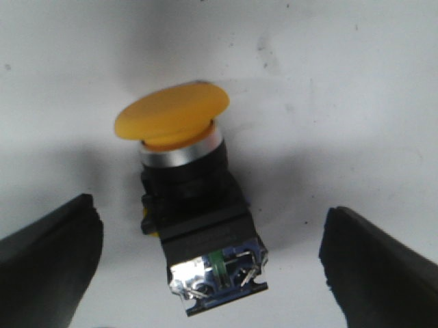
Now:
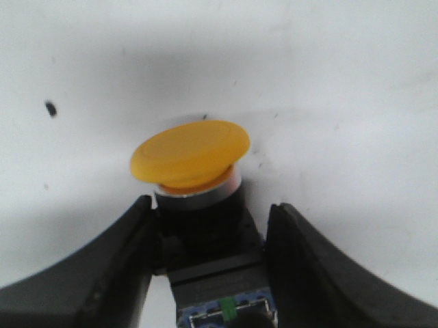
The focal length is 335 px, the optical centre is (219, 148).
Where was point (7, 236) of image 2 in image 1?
out of view
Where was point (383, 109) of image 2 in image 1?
[411, 9]
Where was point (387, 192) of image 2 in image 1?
[403, 108]
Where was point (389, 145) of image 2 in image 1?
[412, 53]
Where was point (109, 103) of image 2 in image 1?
out of view
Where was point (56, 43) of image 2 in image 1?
out of view
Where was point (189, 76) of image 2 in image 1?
out of view
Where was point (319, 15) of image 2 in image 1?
out of view
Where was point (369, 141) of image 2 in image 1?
[391, 46]
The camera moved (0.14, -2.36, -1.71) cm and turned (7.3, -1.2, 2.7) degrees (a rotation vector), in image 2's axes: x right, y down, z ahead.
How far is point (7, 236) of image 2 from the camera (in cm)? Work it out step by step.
Same point in image 1: out of view, so can't triangulate
Estimated depth ≈ 13.5 cm
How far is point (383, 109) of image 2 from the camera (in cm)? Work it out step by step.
Same point in image 1: (411, 9)
Lens distortion: small
Without the rotation = (411, 9) rotated by (-7.3, 1.2, -2.7) degrees = (406, 47)
Shift in y = 47 − 109 = -62 px
Pixels from centre = 47 − 148 = -101 px
Depth = (focal length × move down − pixels from centre × move ahead) ÷ shift = (335 × (-2.36) − (-101) × (-1.71)) ÷ (-62) = (-790.6 − 172.71) ÷ (-62) = -963.31 ÷ (-62) = 15.5 cm
